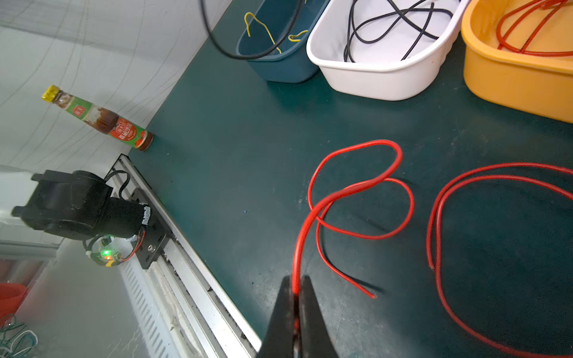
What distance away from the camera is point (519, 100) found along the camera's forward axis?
0.561ft

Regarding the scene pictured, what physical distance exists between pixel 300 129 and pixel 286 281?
241 millimetres

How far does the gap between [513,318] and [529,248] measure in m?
0.049

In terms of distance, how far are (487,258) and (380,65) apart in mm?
181

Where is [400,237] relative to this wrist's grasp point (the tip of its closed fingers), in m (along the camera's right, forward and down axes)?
(0.099, 0.098, 0.007)

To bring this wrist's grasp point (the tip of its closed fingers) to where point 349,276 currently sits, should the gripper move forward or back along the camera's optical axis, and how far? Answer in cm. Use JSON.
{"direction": "forward", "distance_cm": 10.5}

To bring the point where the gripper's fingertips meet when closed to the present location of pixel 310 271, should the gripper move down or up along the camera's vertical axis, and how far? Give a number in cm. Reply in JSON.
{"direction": "down", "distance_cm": 5.0}

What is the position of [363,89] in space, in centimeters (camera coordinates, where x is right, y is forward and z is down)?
(8.2, 24.9, -9.6)

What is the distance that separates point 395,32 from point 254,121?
0.252m

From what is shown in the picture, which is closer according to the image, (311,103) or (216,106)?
(311,103)

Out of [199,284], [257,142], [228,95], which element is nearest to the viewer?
[199,284]

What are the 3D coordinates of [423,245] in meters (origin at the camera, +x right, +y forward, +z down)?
(0.114, 0.181, 0.062)

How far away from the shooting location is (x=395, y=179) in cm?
21.3

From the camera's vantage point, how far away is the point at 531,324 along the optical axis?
0.137 metres

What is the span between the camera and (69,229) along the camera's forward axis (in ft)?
0.903

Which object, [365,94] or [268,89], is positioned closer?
[365,94]

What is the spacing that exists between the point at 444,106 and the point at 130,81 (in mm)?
739

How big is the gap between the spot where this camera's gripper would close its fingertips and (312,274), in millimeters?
134

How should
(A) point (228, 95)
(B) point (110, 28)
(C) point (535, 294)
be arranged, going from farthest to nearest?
(B) point (110, 28), (A) point (228, 95), (C) point (535, 294)

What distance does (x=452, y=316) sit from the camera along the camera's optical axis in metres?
0.155

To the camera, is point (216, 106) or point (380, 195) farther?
point (216, 106)

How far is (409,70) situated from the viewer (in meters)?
0.195

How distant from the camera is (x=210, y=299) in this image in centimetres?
26.4

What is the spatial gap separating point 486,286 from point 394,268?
64 millimetres

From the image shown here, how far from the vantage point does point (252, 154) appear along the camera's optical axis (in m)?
0.334

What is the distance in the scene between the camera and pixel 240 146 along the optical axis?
355 millimetres

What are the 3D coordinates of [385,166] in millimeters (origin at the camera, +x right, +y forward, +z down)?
(98, 223, -6)
